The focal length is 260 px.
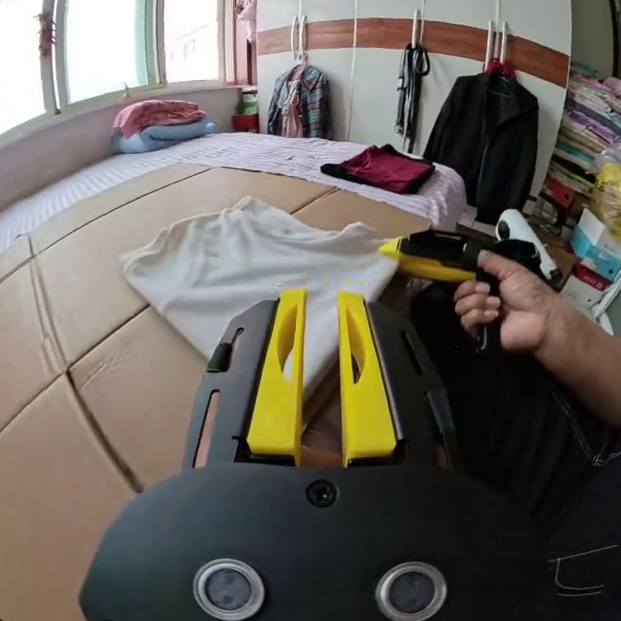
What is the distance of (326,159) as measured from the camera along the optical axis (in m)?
1.168

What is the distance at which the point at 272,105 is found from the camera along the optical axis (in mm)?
2455

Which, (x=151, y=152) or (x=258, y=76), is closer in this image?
(x=151, y=152)

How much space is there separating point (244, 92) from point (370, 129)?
2.011 meters

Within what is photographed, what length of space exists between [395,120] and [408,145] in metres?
0.296

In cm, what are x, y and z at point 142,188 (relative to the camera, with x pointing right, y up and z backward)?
(-70.7, 49.6, -87.4)

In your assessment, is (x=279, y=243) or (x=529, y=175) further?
(x=529, y=175)

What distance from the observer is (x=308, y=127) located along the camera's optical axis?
7.812 feet

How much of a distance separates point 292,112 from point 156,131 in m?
1.425

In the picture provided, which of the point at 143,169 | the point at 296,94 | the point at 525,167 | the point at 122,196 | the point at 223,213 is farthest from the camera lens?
the point at 296,94

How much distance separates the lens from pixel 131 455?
8.35 inches

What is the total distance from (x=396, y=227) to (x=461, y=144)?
6.523ft

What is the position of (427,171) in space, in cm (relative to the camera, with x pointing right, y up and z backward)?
(51.2, 59.8, -95.9)

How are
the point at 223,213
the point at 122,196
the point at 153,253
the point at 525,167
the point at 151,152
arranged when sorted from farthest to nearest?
the point at 151,152 > the point at 525,167 > the point at 122,196 > the point at 223,213 > the point at 153,253

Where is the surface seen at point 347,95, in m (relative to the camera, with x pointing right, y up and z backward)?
(0.388, 2.265, -2.146)

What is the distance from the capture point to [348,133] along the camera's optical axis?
7.964 feet

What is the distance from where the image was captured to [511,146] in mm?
1447

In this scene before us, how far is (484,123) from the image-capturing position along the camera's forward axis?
1483mm

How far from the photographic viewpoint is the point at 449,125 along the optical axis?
5.558 feet

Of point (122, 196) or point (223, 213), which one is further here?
point (122, 196)

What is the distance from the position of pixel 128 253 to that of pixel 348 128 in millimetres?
2797

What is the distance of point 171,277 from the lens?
42.3 cm

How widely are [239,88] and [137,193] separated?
3261 mm
